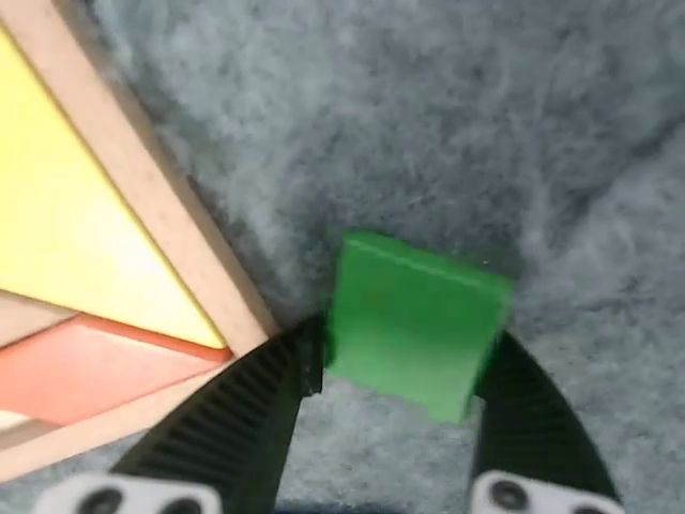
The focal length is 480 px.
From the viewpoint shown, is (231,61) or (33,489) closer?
(231,61)

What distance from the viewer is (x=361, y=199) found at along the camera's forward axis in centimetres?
10.1

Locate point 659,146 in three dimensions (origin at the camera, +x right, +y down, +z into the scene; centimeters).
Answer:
(6.1, -2.0, 9.2)

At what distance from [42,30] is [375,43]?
0.057 m

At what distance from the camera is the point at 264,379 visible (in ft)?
0.324

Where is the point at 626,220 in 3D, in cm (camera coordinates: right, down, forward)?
(5.9, -0.6, 9.9)

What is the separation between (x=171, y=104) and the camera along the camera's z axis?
0.093 meters

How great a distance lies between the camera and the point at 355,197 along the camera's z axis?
100mm

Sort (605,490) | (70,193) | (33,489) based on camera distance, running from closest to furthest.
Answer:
(605,490), (70,193), (33,489)

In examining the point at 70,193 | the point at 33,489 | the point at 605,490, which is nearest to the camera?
the point at 605,490

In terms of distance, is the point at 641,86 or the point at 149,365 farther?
the point at 149,365

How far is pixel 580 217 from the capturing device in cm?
9.9

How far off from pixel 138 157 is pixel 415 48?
55 millimetres

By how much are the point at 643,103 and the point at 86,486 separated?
112 millimetres

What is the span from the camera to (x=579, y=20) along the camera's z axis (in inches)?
3.28

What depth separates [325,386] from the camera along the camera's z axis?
0.405 ft

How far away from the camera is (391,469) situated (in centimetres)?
13.7

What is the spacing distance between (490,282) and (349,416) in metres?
0.056

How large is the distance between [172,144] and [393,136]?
44mm

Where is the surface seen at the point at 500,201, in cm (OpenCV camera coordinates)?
(3.3, -1.0, 9.9)

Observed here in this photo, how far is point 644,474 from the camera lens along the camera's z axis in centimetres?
13.3

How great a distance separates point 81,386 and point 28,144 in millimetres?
59

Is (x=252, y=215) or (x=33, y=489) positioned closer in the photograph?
(x=252, y=215)
